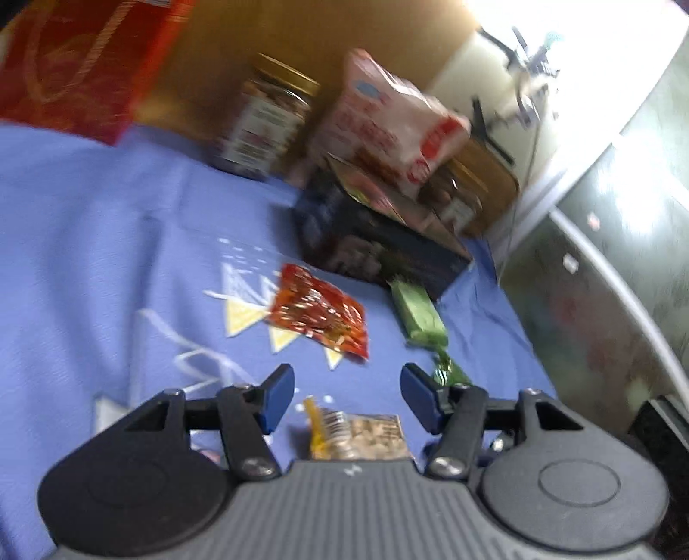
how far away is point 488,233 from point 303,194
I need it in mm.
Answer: Roughly 562 mm in a straight line.
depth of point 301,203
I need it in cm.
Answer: The camera is 36.1 cm from point 301,203.
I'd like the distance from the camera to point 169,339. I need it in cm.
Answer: About 16.3 cm.
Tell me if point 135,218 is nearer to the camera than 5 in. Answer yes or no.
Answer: no
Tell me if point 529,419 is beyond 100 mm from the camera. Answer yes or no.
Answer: no
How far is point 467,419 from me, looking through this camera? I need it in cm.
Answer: Close to 7.9 cm.
